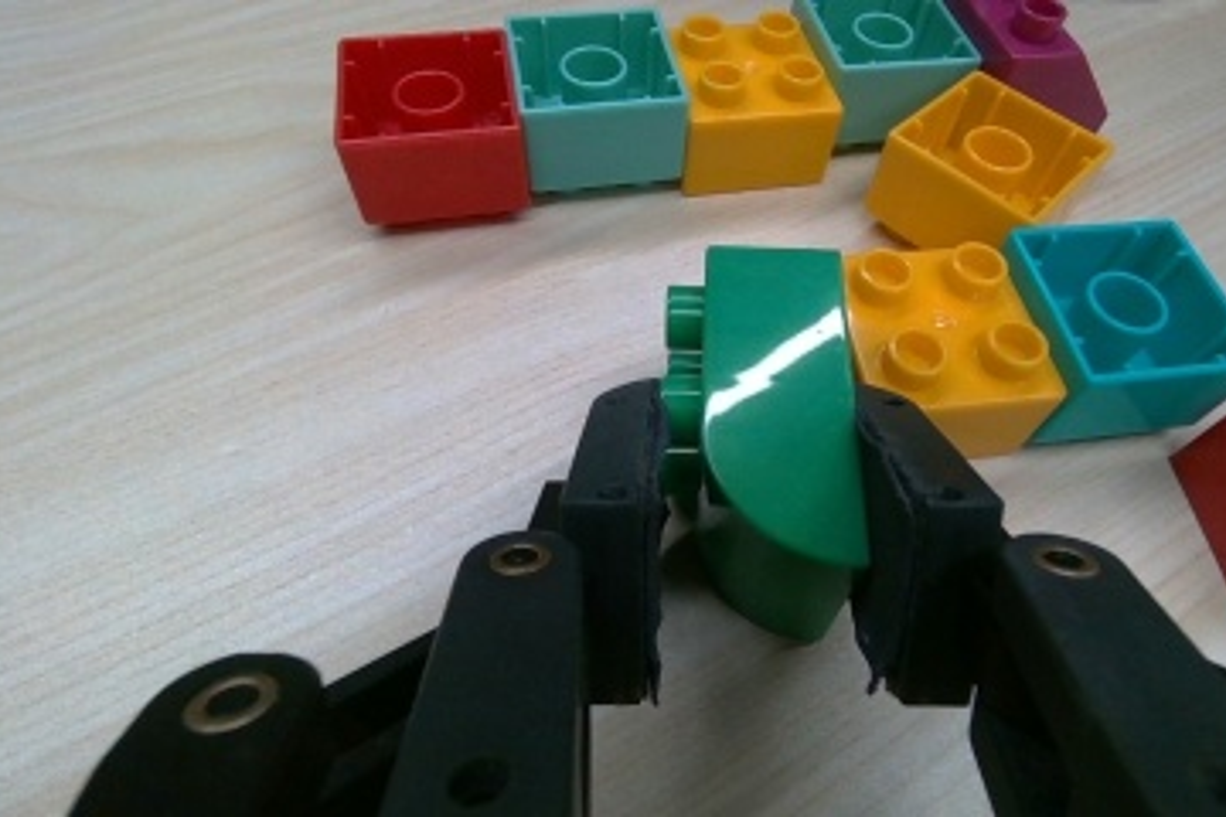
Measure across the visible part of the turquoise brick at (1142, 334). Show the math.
Physical size ≈ 3.6 cm
Edge pixels: (1128, 222), (1155, 431)
Size in the image = √((1155 - 1128)² + (431 - 222)²) = 211 px
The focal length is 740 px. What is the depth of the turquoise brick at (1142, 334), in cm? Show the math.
Depth = focal length · physical size / size in the image = 740 · 3.6 / 211 = 12.6 cm
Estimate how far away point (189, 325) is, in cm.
13.3
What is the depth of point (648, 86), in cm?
15.6
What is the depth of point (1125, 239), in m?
0.128
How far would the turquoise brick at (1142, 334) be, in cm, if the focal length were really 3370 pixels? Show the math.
Depth = focal length · physical size / size in the image = 3370 · 3.6 / 211 = 57.5 cm
